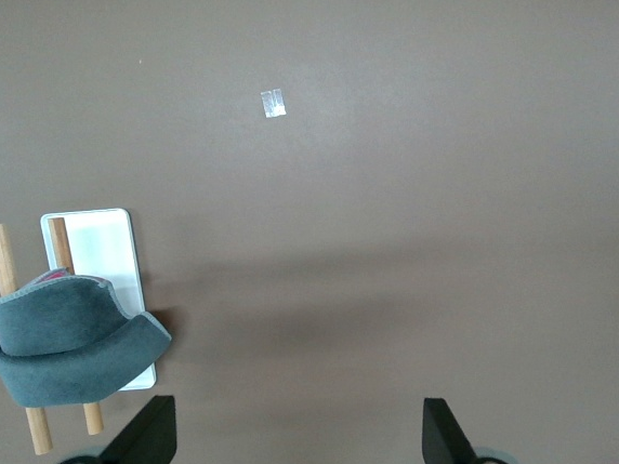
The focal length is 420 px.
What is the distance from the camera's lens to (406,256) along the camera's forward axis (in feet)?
1.757

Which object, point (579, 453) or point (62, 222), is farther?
point (579, 453)

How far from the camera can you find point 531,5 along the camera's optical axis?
491 mm

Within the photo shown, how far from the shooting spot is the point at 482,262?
534mm

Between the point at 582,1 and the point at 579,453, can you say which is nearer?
the point at 582,1

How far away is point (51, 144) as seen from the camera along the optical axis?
52.6 centimetres

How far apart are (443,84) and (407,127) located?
65 millimetres

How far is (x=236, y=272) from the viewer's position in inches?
21.38

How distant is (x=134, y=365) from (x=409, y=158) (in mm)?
406

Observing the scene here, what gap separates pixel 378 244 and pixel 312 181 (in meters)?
0.116

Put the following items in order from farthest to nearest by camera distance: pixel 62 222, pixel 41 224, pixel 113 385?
pixel 41 224 > pixel 113 385 > pixel 62 222

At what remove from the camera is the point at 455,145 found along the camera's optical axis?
51.5 cm

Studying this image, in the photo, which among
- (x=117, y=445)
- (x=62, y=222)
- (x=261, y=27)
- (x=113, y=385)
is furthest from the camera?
(x=261, y=27)

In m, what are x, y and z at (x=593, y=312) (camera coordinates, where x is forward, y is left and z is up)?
(0.540, -0.383, -0.108)

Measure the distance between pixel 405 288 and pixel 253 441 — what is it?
301 mm

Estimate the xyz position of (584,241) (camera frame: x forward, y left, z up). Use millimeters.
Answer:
(528, -359, -13)

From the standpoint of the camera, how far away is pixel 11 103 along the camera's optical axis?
0.520 m

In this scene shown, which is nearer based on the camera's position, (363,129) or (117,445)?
(117,445)

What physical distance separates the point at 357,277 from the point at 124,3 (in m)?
0.427

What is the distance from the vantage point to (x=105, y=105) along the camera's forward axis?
1.699 feet

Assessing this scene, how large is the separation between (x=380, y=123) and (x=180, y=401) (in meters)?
0.453

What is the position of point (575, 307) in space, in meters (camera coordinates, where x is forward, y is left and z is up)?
(0.540, -0.356, -0.101)

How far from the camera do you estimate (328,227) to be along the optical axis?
1.747 feet
